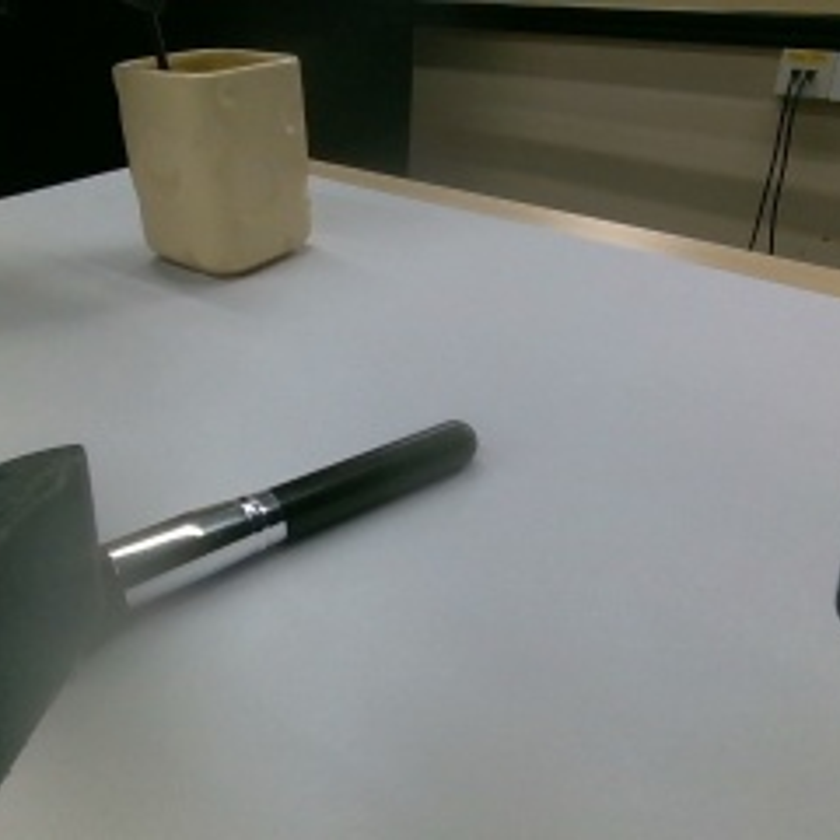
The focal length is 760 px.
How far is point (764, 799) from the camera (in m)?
0.165
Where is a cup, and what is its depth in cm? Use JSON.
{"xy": [211, 113], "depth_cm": 38.1}
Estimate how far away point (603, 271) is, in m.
0.427
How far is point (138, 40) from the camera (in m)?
0.954
